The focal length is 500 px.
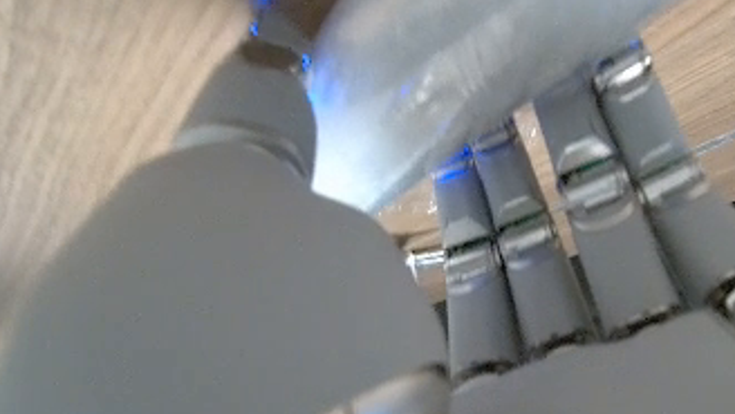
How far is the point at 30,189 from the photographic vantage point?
23.4cm

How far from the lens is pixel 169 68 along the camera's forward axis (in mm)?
165

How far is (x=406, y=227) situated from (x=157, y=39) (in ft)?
0.804

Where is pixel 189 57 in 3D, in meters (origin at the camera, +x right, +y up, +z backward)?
(-0.048, 0.039, -0.161)

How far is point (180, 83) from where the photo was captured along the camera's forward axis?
0.173 m

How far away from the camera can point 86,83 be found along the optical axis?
170mm

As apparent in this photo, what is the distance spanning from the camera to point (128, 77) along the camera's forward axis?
0.553 ft

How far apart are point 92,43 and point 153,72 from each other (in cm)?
1.6

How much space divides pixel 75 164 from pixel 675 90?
25.5 centimetres

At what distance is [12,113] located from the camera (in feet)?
0.596

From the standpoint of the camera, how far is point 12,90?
0.560ft

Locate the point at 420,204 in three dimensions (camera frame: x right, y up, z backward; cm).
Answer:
(3.7, 0.1, -32.9)

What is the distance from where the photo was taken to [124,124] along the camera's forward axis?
7.58 inches

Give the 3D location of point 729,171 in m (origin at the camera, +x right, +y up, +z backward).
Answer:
(0.307, 0.029, -0.368)

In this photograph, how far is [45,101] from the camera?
17.7 cm
